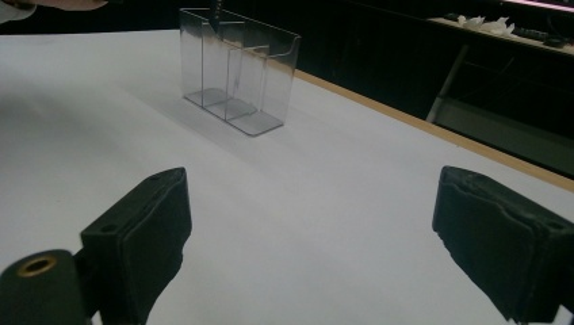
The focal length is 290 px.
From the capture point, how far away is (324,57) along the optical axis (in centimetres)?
157.7

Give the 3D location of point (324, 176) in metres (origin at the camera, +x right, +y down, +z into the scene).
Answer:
(0.036, 0.012, 0.278)

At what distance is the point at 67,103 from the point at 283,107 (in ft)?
0.749

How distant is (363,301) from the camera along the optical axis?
0.582 ft

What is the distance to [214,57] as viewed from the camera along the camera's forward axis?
300 millimetres

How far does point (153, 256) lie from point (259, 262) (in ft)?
0.411

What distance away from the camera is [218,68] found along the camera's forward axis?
302 millimetres

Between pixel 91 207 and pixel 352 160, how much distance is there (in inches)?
9.20

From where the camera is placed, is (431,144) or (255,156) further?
(431,144)

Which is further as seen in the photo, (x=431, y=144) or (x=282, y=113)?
(x=431, y=144)

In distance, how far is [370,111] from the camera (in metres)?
0.434

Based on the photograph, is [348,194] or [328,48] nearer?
[348,194]

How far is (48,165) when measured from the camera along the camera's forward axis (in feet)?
0.741

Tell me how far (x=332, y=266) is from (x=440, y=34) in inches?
42.70

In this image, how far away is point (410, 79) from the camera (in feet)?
5.030

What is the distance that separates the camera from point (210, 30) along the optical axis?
0.291m

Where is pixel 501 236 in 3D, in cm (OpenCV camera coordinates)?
(5.1, 1.7, 6.9)

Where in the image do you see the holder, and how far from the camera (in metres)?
(237, 67), 0.284 metres
